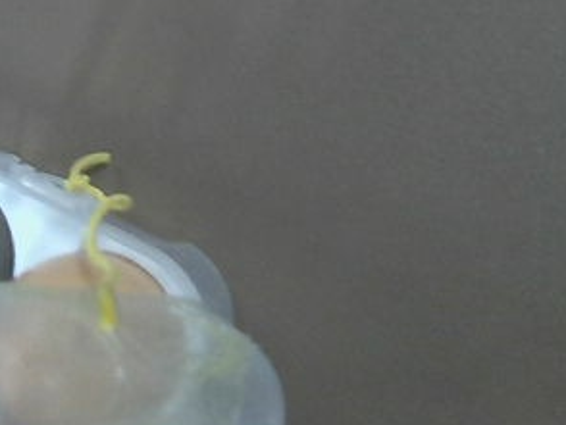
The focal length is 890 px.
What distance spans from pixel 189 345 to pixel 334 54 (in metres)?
0.08

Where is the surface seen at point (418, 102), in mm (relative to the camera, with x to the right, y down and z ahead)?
(32, -26, 219)

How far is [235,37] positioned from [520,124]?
72mm

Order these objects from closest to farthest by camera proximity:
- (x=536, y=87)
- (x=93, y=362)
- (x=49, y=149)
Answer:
1. (x=93, y=362)
2. (x=536, y=87)
3. (x=49, y=149)

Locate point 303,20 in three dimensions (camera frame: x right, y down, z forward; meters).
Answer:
(0.005, -0.048, 0.222)

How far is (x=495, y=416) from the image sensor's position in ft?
0.72

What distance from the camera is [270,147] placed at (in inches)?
8.88

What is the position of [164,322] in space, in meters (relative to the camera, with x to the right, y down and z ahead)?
(-0.025, 0.024, 0.190)

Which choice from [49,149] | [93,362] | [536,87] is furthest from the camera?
[49,149]

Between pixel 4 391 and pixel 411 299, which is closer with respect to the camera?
pixel 4 391

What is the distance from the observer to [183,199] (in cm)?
23.0

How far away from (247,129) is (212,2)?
0.111ft

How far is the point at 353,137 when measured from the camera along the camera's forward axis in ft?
0.73

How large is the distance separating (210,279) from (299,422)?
0.138ft

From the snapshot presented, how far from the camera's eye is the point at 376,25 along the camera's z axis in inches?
8.63

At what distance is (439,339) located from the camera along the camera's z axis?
0.22 metres

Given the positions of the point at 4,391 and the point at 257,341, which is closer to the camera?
the point at 4,391

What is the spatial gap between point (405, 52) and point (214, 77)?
1.88 inches

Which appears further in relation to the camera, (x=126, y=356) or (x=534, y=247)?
(x=534, y=247)

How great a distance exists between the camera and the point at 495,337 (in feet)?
0.72

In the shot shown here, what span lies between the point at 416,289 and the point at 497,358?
0.02 m

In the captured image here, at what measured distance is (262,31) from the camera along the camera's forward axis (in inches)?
8.84

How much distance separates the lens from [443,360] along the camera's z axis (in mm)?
221
